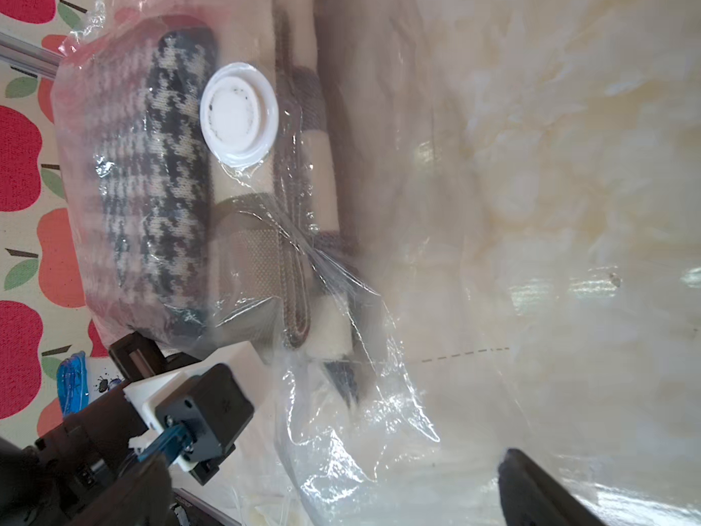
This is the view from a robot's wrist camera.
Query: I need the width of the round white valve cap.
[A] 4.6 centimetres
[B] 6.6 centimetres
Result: [A]
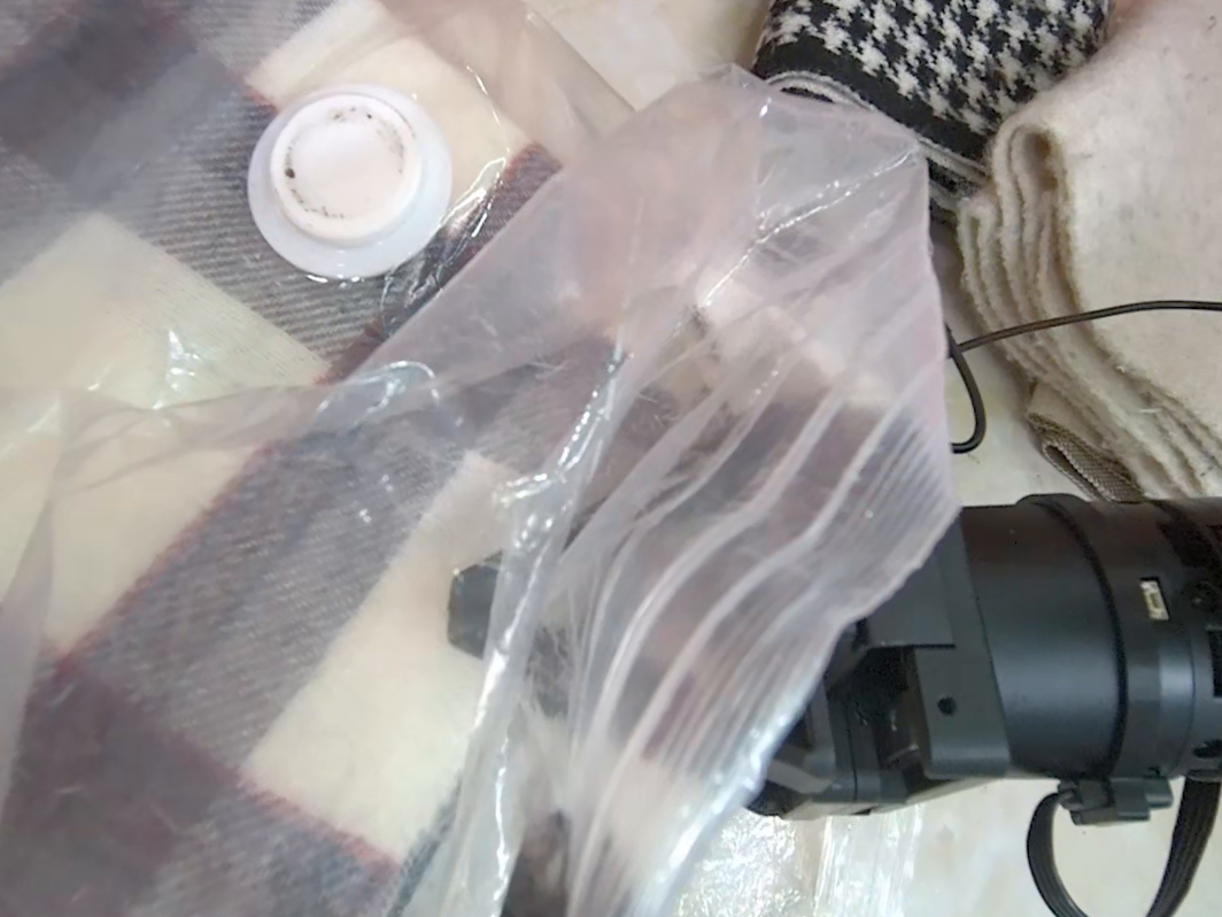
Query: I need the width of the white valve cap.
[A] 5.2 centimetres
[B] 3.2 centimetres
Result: [A]
